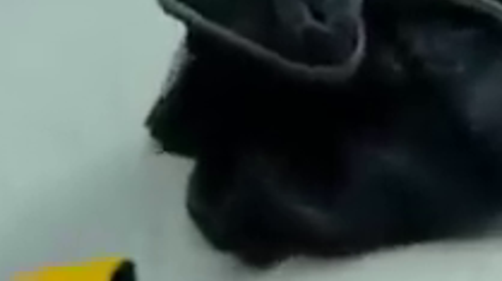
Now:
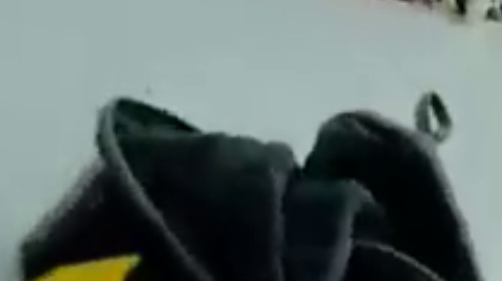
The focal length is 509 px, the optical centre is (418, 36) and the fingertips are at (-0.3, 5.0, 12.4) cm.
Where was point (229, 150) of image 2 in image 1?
out of view
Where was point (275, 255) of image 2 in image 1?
[303, 6]
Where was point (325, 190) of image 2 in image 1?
out of view
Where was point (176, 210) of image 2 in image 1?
[231, 14]
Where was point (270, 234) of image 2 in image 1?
out of view
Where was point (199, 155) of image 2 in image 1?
out of view
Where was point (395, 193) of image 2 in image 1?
out of view
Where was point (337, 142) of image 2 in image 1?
out of view
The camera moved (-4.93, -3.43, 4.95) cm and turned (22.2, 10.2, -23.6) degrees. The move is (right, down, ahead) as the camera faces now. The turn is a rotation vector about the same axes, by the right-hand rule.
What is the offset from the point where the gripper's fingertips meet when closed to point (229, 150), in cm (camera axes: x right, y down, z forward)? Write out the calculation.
Same point in image 1: out of view, so can't triangulate
Depth ≈ 19.3 cm
Right of the camera ≈ -7.7 cm
Down from the camera ≈ 4.6 cm
Offset = (right, down, depth) - fingertips = (-7.7, 4.6, 19.3) - (-0.3, 5.0, 12.4) = (-7.4, -0.4, 6.9) cm
Would the fingertips close on that exact spot? no
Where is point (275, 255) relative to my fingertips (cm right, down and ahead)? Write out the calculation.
Same point in image 1: (303, 6)
Lens distortion: too large to triangulate
Depth ≈ 15.9 cm
Right of the camera ≈ -4.9 cm
Down from the camera ≈ 7.6 cm
Offset = (right, down, depth) - fingertips = (-4.9, 7.6, 15.9) - (-0.3, 5.0, 12.4) = (-4.6, 2.6, 3.5) cm
Would the fingertips close on that exact spot? no
